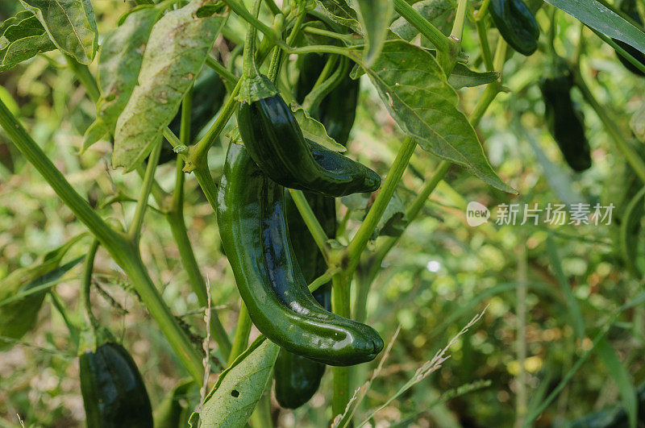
<question>What depth would a depth sensor at the camera report for the drooping leaf at [428, 108] in inches? Just the number.</question>
<answer>17.1</answer>
<question>Estimate how far from the lens the plant stem at [379, 203] is. [inches] Just the number.</question>
<answer>19.8</answer>
<question>Estimate depth: pixel [633, 216]. [inches] Just the number.</question>
<answer>29.4</answer>
<question>Need to know the nearer one: pixel [275, 260] or pixel [194, 60].</question>
<answer>pixel [194, 60]</answer>
